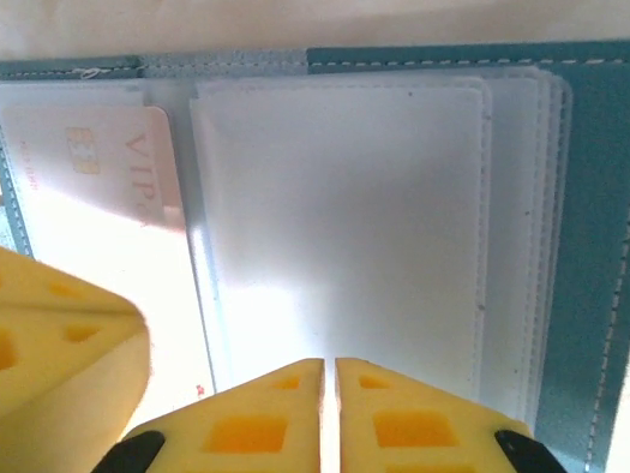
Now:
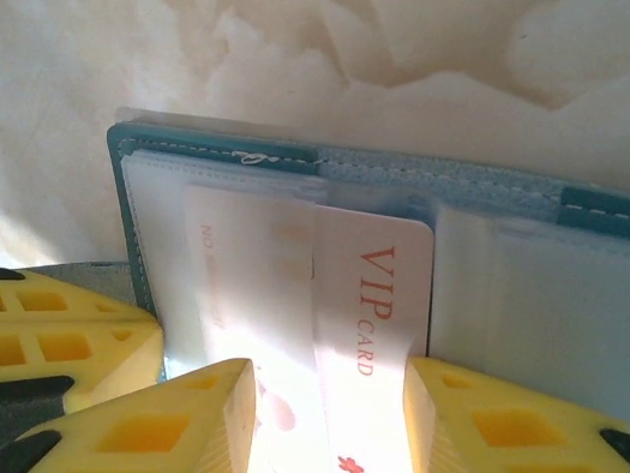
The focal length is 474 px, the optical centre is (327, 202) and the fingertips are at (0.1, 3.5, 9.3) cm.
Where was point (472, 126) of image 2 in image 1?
[252, 19]
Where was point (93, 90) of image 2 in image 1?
out of view
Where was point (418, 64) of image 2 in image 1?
out of view
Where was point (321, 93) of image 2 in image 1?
[142, 9]
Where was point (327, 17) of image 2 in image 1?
out of view
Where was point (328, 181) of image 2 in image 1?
[143, 83]
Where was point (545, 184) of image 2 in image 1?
[299, 52]
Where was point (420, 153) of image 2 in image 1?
[219, 47]
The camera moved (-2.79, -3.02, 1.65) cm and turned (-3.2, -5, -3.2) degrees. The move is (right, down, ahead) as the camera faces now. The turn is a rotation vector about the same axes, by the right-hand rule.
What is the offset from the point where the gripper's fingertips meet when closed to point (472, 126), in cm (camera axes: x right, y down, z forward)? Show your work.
Match in image 1: (252, 19)
Lens distortion: small
Without the rotation = (252, 19) rotated by (3.2, 5, 3.2) degrees = (304, -13)
Shift in x = 304 - 472 = -168 px
Pixels from centre = 304 - 327 = -23 px
Depth = (focal length * move right - pixels from centre * move ahead) / shift = (474 * (-2.79) - (-23) * 1.65) / (-168) = (-1322.46 - (-37.95)) / (-168) = -1284.51 / (-168) = 7.6 cm
Right of the camera = (x - centre x) * depth / focal length = (472 - 327) * 7.6 / 474 = 2.3 cm
Down from the camera = (y - centre y) * depth / focal length = (126 - 202) * 7.6 / 474 = -1.2 cm
From the fingertips = (right, down, depth) - fingertips = (2.3, -1.2, 7.6) - (0.1, 3.5, 9.3) = (2.2, -4.7, -1.7) cm
Between the fingers? no
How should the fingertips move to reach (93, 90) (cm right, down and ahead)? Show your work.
Match in image 1: out of view, so can't triangulate
Estimated depth ≈ 11.8 cm
Right of the camera = (x - centre x) * depth / focal length = (93 - 327) * 11.8 / 474 = -5.8 cm
Down from the camera = (y - centre y) * depth / focal length = (90 - 202) * 11.8 / 474 = -2.8 cm
From the fingertips = (right, down, depth) - fingertips = (-5.8, -2.8, 11.8) - (0.1, 3.5, 9.3) = (-5.9, -6.3, 2.5) cm
Between the fingers? no
